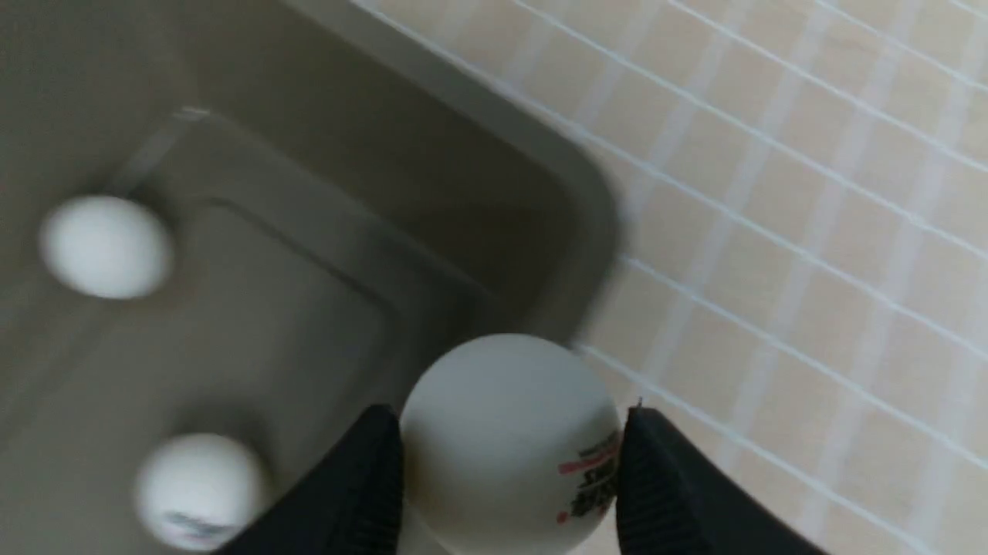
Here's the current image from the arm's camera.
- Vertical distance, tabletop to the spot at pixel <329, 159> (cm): 2.0
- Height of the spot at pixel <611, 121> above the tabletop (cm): 0.0
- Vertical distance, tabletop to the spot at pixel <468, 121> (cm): 8.9
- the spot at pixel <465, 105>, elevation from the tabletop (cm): 9.1
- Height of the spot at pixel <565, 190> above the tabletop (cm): 9.0
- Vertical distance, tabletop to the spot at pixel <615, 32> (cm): 0.0
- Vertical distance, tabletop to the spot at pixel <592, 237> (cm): 9.1
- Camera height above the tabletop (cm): 28.7
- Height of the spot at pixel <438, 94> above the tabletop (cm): 9.1
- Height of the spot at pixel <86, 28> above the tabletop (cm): 5.4
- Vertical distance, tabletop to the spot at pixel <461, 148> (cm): 7.4
